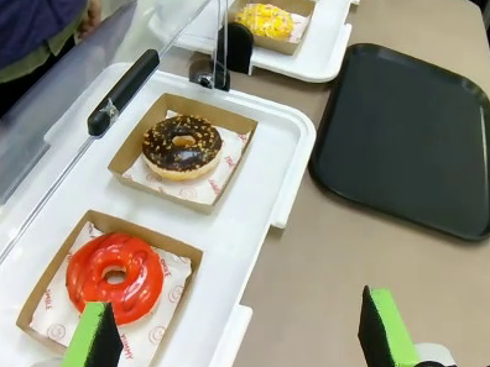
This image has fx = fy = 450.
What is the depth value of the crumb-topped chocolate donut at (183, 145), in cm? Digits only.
51.7
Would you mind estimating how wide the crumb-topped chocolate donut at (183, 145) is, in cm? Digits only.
9.0
